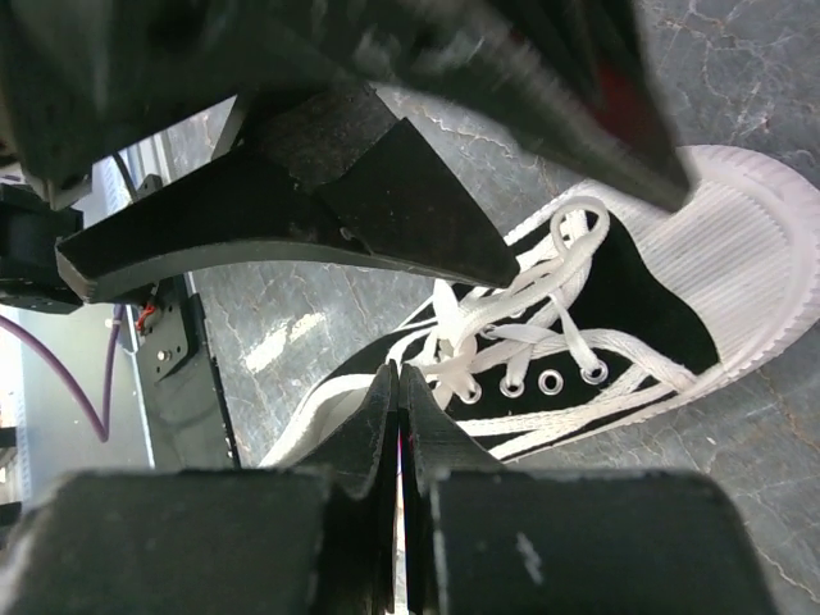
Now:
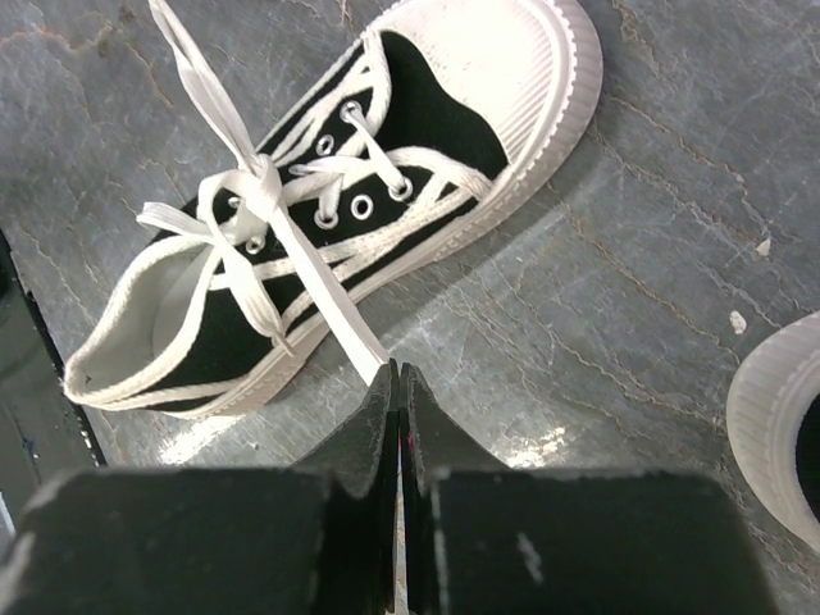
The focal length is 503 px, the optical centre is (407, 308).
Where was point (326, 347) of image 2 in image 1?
hidden
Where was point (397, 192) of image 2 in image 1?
[590, 375]
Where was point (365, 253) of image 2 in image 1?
[549, 429]
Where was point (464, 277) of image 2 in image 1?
[642, 445]
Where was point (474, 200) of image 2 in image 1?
[674, 393]
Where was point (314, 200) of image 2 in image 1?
[502, 366]
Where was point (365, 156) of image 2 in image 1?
[558, 329]
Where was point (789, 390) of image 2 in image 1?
out of view
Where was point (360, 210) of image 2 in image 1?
[548, 385]
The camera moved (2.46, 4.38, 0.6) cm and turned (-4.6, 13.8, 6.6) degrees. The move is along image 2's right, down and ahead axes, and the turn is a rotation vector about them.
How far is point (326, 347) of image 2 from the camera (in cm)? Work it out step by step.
Same point in image 1: hidden, so can't triangulate
Estimated depth ≈ 25.0 cm
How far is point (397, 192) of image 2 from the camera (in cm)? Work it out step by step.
Same point in image 1: (590, 375)
Lens distortion: small
With the camera's turn undone = (590, 375) rotated by (4.6, -13.8, -6.6) degrees = (465, 318)
Disparity in y = 318 − 192 = 126 px
Pixels from centre = 318 − 308 = 10 px
Depth = (focal length × move down − pixels from centre × move ahead) ÷ disparity = (503 × 4.38 − 10 × 0.6) ÷ 126 = (2203.14 − 6) ÷ 126 = 2197.14 ÷ 126 = 17.4 cm
